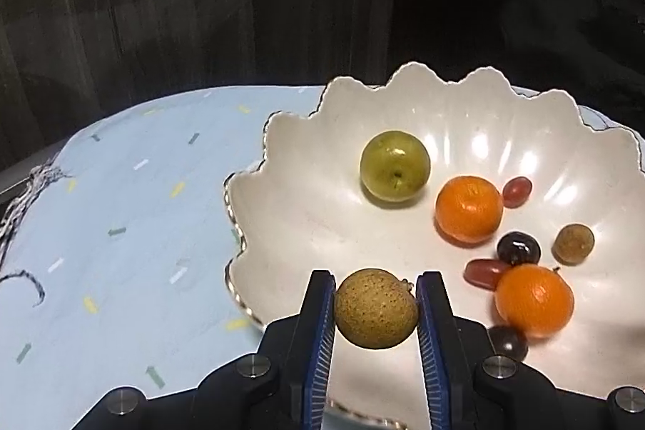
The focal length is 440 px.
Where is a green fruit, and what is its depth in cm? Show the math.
Pixel: (394, 162)
Endpoints: (395, 130), (395, 202)
Size in pixels = 202 − 130 = 72 px
Actual size ≈ 4.8 cm
Depth = focal length × actual size / size in pixels = 440 × 4.8 / 72 = 29.3 cm
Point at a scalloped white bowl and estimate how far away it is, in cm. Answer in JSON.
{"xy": [302, 214], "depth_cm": 27.6}
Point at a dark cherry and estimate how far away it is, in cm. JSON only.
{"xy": [516, 246], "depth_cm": 25.9}
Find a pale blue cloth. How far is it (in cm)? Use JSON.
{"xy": [128, 243], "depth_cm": 26.8}
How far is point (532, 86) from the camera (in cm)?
54.1
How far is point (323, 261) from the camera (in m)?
0.26
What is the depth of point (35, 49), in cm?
33.6
